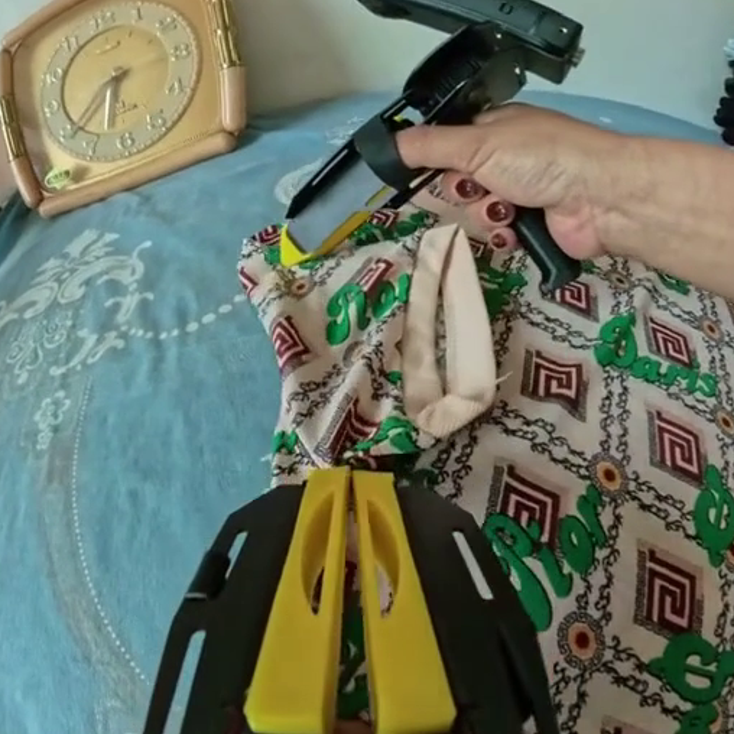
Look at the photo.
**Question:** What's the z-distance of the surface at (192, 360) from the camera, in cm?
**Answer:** 27.1cm

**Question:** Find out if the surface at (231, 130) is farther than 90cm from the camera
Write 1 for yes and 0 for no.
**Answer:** 0

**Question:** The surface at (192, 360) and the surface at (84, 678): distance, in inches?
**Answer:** 8.4in

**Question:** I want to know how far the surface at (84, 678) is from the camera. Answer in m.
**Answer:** 0.134m

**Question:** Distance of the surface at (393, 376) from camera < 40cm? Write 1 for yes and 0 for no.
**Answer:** 1

